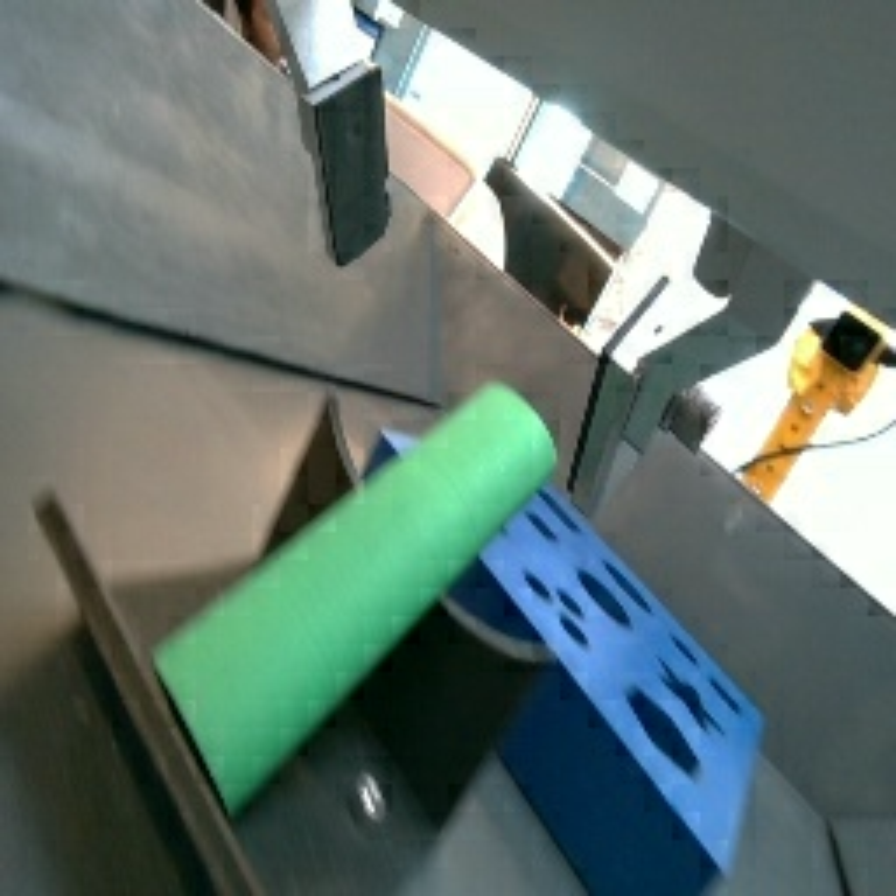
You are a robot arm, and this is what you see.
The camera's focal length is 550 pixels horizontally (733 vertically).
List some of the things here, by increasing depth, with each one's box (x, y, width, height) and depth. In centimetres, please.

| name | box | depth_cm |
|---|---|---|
| green cylinder | [154, 385, 402, 431] | 15.0 |
| blue box with holes | [452, 486, 311, 410] | 23.4 |

